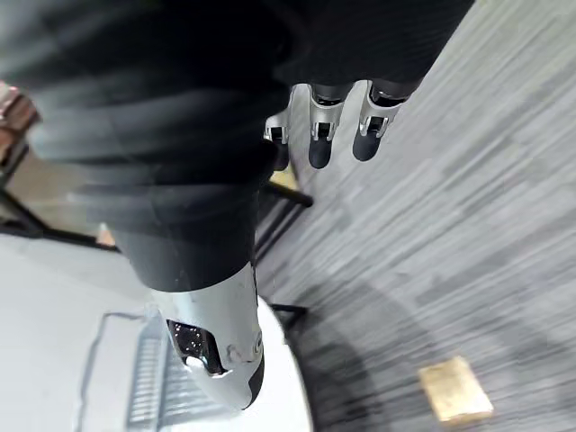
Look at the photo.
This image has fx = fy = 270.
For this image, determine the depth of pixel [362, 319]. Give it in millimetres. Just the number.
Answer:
899
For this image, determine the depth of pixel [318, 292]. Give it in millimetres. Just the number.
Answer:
1147
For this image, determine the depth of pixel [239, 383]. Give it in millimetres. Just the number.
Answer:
122
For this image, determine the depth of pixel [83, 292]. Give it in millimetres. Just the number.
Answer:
1045
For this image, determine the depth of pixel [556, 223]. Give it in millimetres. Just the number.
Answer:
537
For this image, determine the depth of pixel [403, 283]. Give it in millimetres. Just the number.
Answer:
800
